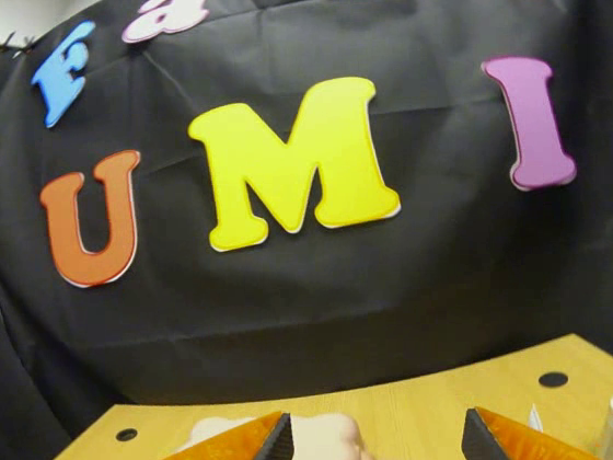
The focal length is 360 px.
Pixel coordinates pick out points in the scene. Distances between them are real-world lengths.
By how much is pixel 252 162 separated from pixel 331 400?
482mm

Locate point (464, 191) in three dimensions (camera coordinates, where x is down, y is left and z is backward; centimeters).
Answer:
(-7.8, -25.5, -52.4)

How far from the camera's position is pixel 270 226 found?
1.867ft

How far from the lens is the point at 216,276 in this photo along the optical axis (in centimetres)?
58.1

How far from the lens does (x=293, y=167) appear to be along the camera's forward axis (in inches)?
22.20

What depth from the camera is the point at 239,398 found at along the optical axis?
1.930 ft

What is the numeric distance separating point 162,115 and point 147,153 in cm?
8.8

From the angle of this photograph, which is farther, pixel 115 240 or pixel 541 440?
pixel 115 240

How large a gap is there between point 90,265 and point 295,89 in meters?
0.555

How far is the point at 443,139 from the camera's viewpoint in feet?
1.743

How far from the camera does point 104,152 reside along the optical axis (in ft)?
2.066

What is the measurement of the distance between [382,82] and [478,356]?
590 millimetres

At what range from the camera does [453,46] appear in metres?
0.534

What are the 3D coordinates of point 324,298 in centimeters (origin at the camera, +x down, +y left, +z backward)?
(12.6, -2.8, -55.6)

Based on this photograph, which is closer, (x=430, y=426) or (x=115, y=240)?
(x=430, y=426)

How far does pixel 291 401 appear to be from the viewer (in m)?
0.564

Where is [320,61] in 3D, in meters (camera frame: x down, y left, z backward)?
(-0.347, -0.007, -0.567)

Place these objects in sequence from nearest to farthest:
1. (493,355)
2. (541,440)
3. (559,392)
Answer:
1. (541,440)
2. (559,392)
3. (493,355)

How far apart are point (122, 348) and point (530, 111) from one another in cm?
95.0

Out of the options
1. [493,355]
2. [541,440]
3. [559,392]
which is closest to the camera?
[541,440]

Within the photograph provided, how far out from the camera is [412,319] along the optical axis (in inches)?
21.33

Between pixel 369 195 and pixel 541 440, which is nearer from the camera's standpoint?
pixel 541 440

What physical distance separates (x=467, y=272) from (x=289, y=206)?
1.053ft
